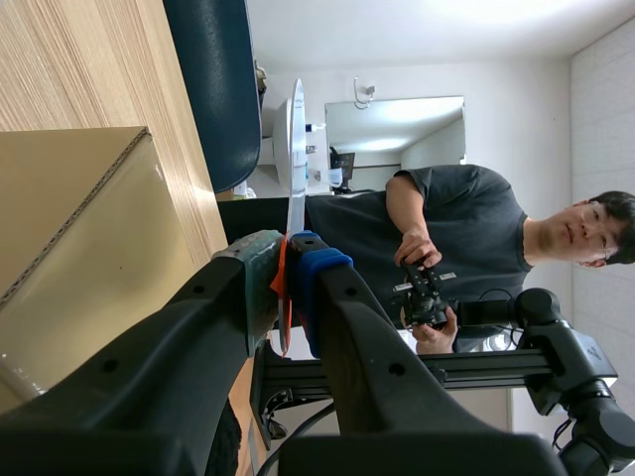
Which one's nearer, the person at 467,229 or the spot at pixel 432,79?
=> The person at 467,229.
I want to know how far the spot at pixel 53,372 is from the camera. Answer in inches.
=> About 3.6 in.
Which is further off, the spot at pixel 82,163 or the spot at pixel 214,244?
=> The spot at pixel 214,244.
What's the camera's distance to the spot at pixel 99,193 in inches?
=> About 4.5 in.
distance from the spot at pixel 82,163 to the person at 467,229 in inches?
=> About 40.2 in.
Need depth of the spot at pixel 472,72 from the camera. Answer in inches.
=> About 103.1 in.
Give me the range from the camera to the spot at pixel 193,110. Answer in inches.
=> About 20.7 in.
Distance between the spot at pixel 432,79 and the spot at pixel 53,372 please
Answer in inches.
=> About 113.8 in.
